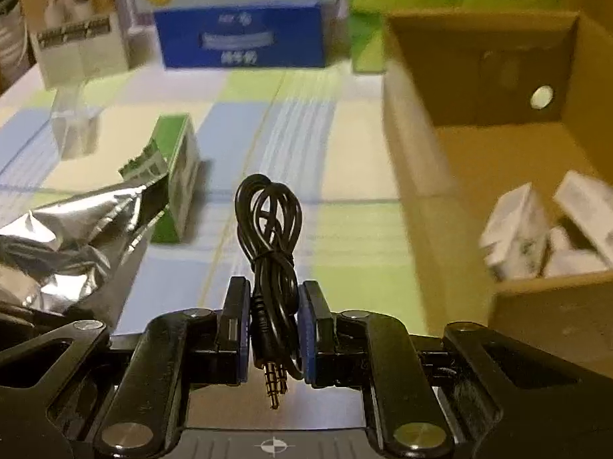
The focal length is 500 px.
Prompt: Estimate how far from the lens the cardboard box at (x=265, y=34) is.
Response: Estimated at 62.3 cm.

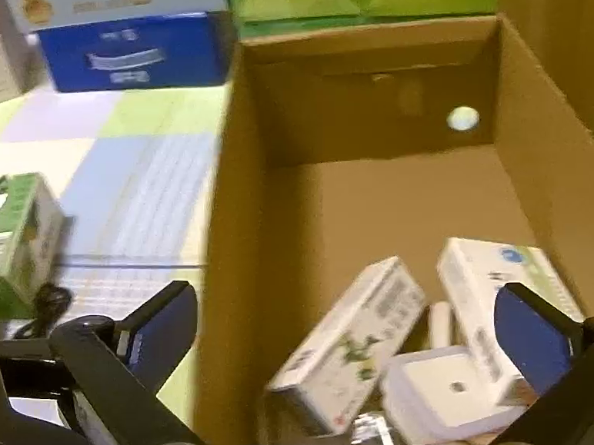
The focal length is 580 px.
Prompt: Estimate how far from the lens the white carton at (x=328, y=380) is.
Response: Estimated at 27.8 cm.

